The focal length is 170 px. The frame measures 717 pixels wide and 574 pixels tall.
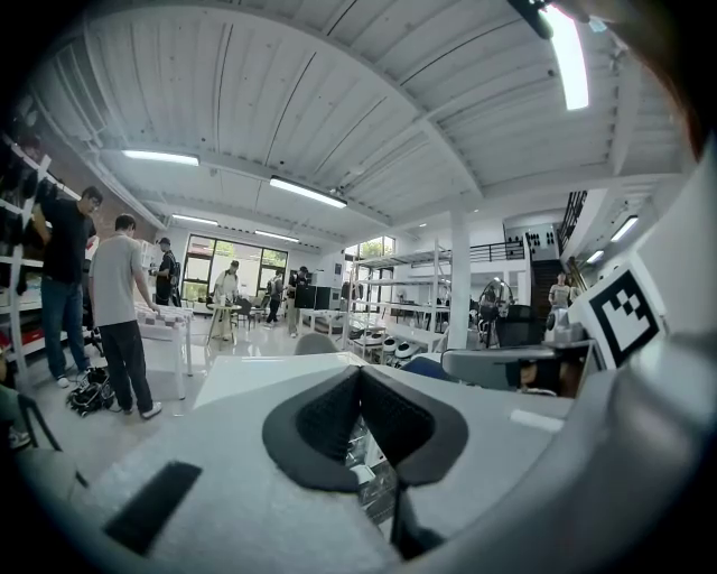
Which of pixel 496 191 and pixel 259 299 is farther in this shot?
pixel 259 299

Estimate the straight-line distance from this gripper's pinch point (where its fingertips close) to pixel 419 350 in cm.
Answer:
282.6

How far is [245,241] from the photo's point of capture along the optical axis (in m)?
4.334

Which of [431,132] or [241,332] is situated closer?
[431,132]

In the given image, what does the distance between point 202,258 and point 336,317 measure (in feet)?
14.541

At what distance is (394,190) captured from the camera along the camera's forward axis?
2.619m

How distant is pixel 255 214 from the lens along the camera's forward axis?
361.2cm

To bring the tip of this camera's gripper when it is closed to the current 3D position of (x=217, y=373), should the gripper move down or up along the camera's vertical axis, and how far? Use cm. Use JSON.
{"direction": "down", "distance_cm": 14.6}

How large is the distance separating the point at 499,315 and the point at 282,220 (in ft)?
15.542

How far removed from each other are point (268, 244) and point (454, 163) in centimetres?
478.7

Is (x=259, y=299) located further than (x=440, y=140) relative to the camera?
Yes

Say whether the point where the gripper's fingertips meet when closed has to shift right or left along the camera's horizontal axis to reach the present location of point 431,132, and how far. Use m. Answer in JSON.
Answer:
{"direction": "right", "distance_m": 0.696}

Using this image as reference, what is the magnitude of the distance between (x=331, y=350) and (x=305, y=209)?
322.1cm

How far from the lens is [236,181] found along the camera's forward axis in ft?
7.769

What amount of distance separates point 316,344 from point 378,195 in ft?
8.720

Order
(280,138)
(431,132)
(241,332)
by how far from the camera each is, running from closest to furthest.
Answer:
(431,132), (280,138), (241,332)

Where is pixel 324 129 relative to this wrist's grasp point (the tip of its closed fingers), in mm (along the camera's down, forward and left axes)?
(-1782, 1419, 401)

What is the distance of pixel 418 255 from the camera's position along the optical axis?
2.599 metres

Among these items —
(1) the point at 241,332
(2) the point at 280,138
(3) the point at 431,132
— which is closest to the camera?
(3) the point at 431,132

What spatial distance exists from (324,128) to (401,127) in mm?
862

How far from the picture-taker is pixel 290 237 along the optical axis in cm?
441.7

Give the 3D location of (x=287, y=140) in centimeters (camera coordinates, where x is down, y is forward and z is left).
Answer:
(-174.7, 165.7, 88.9)

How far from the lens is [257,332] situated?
3.723 metres

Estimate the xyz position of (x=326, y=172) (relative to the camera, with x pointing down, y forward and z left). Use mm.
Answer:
(-1654, 2294, 489)

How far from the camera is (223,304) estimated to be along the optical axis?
2.423 metres

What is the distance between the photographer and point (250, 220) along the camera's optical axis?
354.8 cm

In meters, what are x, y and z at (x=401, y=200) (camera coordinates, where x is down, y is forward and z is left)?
(-1.490, 2.902, -0.790)
